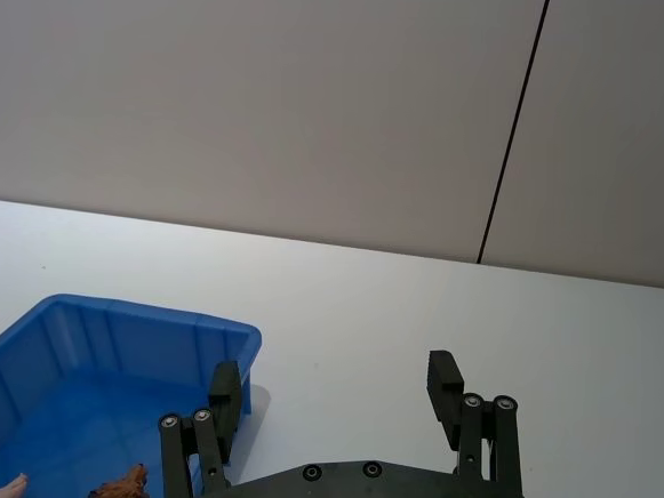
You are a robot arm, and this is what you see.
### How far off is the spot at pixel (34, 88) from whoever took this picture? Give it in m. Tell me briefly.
Relative to the camera, the spot at pixel (34, 88) sits at a depth of 0.560 m.

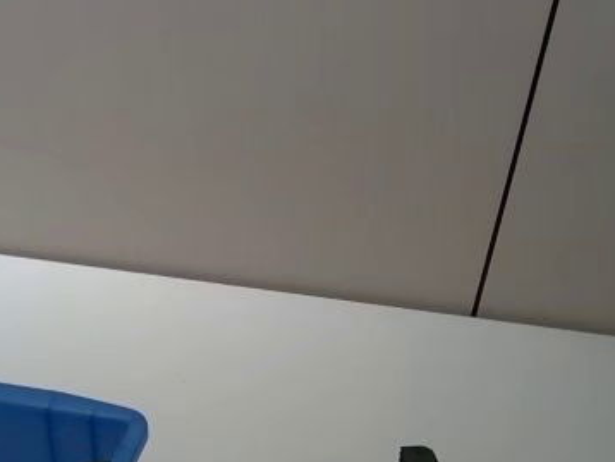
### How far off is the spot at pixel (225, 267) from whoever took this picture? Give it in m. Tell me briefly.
Relative to the camera, the spot at pixel (225, 267) sits at a depth of 0.596 m.

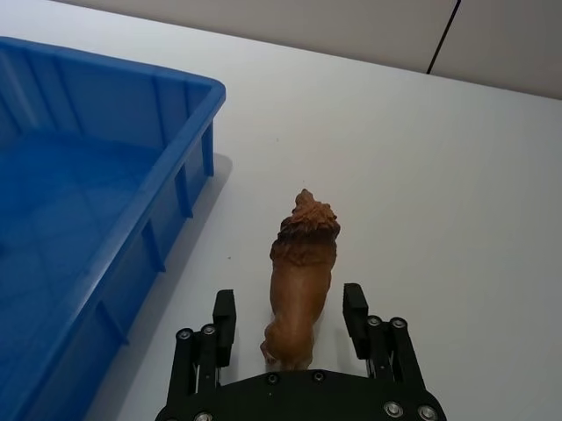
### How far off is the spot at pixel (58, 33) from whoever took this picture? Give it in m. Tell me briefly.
Relative to the camera, the spot at pixel (58, 33) sits at a depth of 0.421 m.

